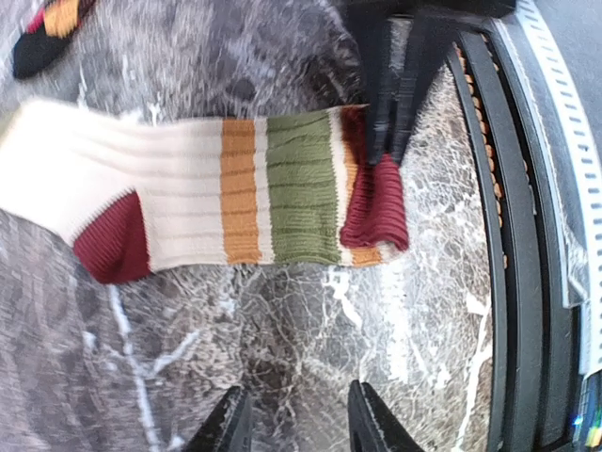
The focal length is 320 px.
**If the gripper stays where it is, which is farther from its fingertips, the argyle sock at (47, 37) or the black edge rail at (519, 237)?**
The argyle sock.

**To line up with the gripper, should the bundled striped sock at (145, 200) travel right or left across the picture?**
Right.

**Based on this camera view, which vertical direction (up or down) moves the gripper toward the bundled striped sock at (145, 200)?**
Up.

